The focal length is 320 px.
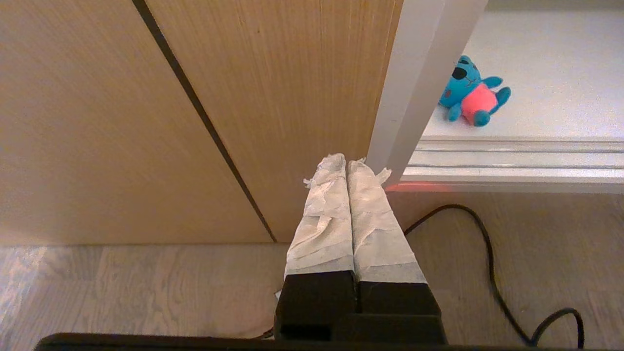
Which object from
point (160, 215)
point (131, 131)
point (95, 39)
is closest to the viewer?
point (95, 39)

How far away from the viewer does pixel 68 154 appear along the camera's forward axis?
13.68 inches

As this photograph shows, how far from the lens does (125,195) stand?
45.3cm

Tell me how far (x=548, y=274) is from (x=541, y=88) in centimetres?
44.7

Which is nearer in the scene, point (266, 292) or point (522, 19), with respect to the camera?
point (266, 292)

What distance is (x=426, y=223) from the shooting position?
28.82 inches

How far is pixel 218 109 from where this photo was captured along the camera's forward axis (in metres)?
0.280

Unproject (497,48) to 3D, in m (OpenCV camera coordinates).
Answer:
(0.496, -0.347, 0.840)

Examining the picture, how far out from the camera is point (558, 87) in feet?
2.563

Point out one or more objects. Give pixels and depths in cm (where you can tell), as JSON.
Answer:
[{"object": "thin black cable", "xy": [492, 273]}, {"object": "pale wood-grain floor", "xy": [122, 287], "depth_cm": 69.4}]

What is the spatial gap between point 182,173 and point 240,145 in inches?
4.21

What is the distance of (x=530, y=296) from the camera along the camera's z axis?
65.8 centimetres

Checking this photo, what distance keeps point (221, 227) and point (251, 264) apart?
0.148 meters

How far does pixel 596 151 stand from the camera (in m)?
0.714

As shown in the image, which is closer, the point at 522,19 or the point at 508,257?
the point at 508,257

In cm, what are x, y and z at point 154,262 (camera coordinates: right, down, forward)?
(-35.7, 19.0, 71.5)

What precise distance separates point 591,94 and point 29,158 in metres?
1.102

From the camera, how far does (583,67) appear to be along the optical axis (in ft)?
2.639
